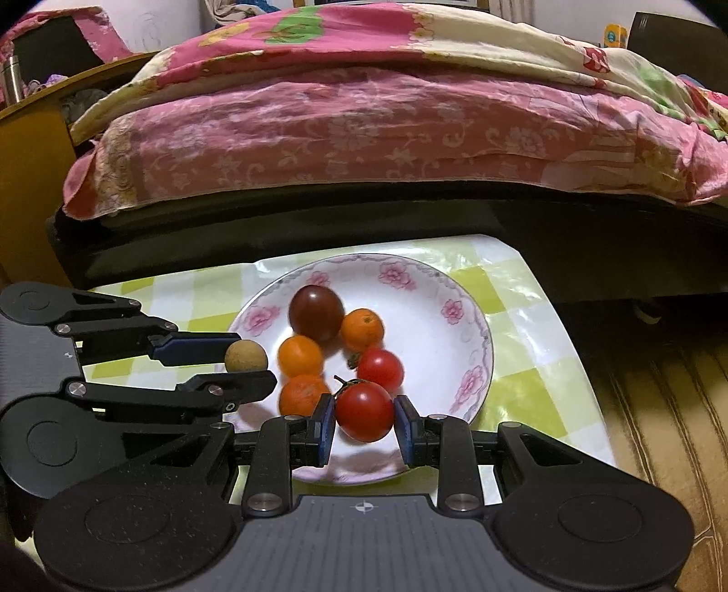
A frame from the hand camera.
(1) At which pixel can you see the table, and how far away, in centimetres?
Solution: (523, 328), 24.5 cm
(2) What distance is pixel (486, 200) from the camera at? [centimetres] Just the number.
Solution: 29.7
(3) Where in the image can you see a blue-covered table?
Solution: Blue-covered table not found.
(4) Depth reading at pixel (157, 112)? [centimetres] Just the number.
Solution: 25.7
